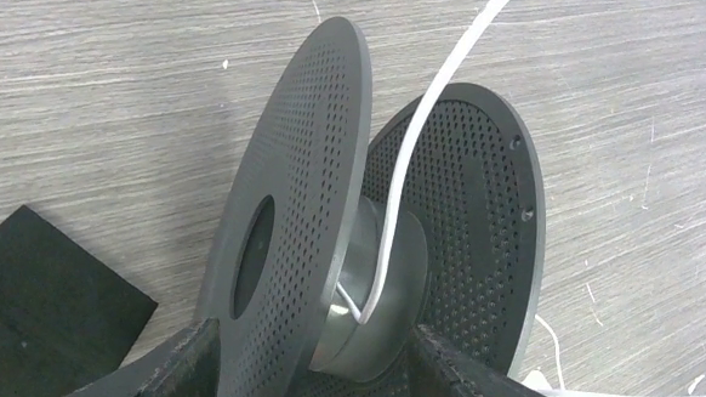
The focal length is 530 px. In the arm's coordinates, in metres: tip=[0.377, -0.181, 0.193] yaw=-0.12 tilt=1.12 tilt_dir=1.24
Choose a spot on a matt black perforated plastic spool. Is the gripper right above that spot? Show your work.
Matt black perforated plastic spool: at (472, 192)
Going straight down, the gripper lands at: (311, 334)
Offset right in the picture: about 0.064 m
Offset up in the picture: about 0.053 m
Picture right, in the arm's axes = (cos(yaw), sin(yaw)) = (cos(-0.12), sin(-0.12)) = (0.993, -0.120)
Picture up, in the arm's axes = (-sin(yaw), cos(yaw)) = (0.120, 0.993)
Move = offset right * picture right + offset up * picture up = 0.064 * (0.993, -0.120) + 0.053 * (0.120, 0.993) = (0.070, 0.045) m
Target = tip + move = (0.377, -0.181) + (0.070, 0.045) = (0.447, -0.136) m
Length of the move = sqrt(0.070^2 + 0.045^2) = 0.083 m
Lined up (within 0.02 m)? 0.083 >= 0.02, so no
